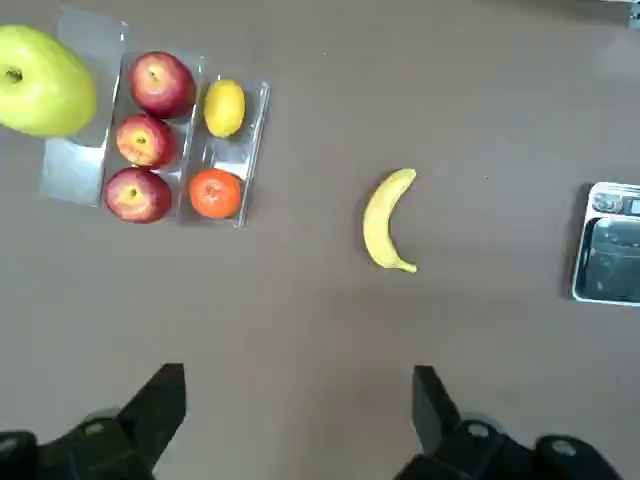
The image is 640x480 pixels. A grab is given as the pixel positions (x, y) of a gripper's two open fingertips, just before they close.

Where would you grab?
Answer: [[214, 223], [219, 164]]

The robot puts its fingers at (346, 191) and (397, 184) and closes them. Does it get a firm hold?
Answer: No

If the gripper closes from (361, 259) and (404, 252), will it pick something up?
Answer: No

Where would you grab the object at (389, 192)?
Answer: [[357, 224], [393, 222]]

